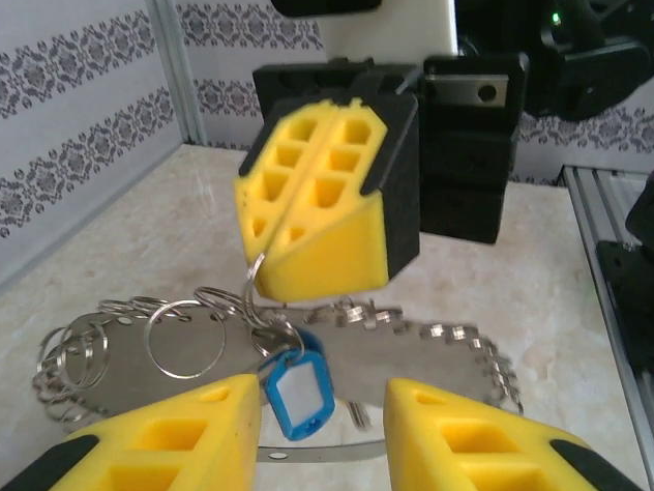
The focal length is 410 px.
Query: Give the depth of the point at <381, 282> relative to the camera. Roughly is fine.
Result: About 12 centimetres
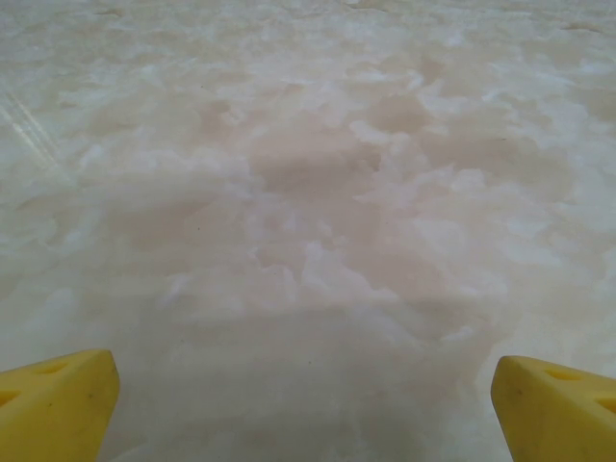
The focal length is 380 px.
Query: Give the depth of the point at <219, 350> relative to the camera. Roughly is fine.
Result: About 15 centimetres
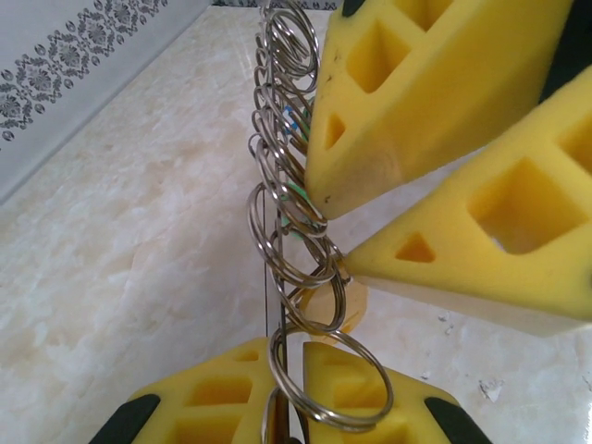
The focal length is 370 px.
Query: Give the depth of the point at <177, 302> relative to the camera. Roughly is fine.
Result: About 34 centimetres
